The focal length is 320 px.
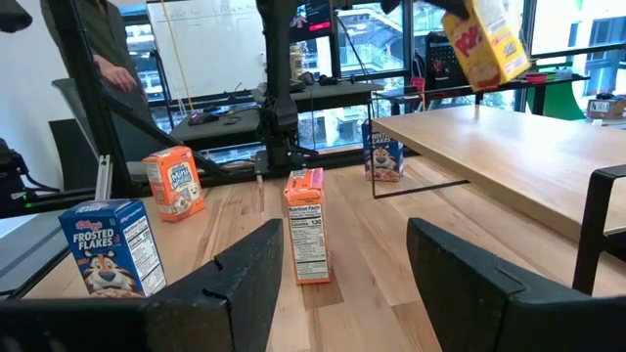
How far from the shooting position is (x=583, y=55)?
3259mm

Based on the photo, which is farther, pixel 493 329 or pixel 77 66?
pixel 77 66

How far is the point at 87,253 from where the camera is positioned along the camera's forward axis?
0.351 metres

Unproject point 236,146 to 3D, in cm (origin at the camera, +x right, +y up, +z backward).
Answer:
(-28.6, 10.5, -110.1)

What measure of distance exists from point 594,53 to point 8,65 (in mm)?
5213

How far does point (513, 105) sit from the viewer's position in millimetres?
2727

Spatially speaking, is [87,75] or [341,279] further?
[87,75]

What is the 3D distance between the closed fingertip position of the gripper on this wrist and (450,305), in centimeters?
4.1

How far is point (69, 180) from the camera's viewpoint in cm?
245.0

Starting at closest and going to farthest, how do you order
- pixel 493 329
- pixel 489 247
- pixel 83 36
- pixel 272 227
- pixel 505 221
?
pixel 493 329
pixel 272 227
pixel 489 247
pixel 505 221
pixel 83 36

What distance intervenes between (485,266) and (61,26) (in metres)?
0.801

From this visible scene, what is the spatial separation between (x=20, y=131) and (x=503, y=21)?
123.40 inches

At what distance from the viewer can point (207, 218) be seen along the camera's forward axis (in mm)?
584

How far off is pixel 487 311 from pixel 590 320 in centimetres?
2.3

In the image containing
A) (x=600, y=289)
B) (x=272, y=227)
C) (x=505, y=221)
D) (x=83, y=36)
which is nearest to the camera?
(x=272, y=227)

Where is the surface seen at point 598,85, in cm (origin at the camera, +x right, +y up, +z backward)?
(296.9, 96.6, -334.2)

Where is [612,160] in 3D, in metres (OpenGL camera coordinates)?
(0.239, 0.013, -0.256)

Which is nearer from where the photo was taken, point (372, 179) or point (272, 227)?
point (272, 227)

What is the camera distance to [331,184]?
0.680 meters

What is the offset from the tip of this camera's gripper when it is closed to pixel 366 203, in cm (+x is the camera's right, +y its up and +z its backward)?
(7.5, -3.1, -46.3)

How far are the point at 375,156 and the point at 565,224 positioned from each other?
468 mm

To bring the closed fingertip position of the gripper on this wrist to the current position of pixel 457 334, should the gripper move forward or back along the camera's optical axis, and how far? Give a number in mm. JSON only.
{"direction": "back", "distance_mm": 34}

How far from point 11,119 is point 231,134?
91.13 inches

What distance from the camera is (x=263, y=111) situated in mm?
704

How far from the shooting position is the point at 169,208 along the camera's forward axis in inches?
22.38

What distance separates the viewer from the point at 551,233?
427mm

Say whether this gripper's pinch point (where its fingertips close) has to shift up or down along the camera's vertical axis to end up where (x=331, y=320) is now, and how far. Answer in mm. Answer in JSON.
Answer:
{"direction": "down", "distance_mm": 129}
